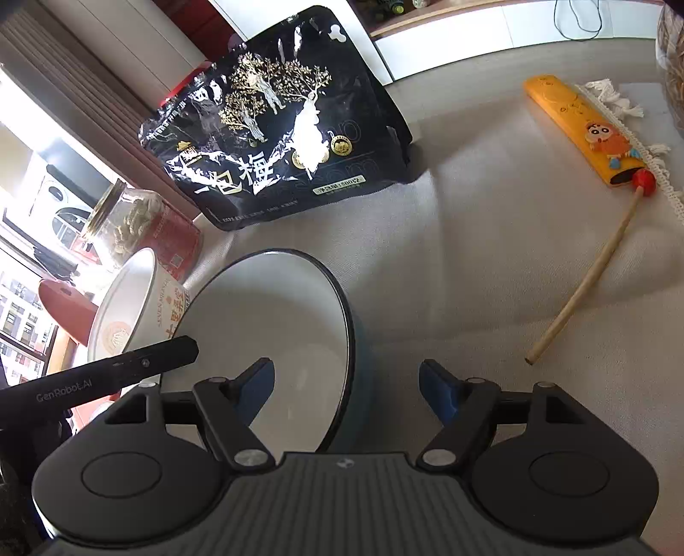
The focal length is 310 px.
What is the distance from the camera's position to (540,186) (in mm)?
189

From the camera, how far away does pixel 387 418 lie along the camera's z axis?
0.565ft

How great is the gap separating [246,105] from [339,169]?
0.093 m

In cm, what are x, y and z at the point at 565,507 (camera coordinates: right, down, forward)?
(3.9, 3.8, 3.6)

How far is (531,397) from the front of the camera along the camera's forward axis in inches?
3.02

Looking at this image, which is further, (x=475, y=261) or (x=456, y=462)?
(x=475, y=261)

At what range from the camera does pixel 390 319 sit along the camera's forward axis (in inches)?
7.97

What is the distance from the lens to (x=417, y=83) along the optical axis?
3.569 ft

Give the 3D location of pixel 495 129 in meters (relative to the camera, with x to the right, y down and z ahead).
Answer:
(0.132, -0.140, 0.234)

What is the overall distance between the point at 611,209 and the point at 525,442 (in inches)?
7.37

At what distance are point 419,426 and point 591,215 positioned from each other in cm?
17.2

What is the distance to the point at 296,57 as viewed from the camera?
7.04 inches

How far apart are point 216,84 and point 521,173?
246 mm

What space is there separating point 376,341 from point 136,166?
1.306m

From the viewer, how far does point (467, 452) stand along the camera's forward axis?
0.056 meters

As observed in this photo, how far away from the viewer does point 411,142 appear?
27.4 centimetres

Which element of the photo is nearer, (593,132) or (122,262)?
(593,132)

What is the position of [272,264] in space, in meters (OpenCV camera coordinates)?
(-0.038, -0.012, 0.161)

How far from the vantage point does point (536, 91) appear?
216 mm

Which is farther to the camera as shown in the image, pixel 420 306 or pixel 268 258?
pixel 420 306

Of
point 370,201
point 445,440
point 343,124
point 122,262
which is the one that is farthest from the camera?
point 122,262

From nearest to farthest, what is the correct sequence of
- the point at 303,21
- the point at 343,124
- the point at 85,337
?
the point at 303,21, the point at 343,124, the point at 85,337

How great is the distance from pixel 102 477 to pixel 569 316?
197 millimetres
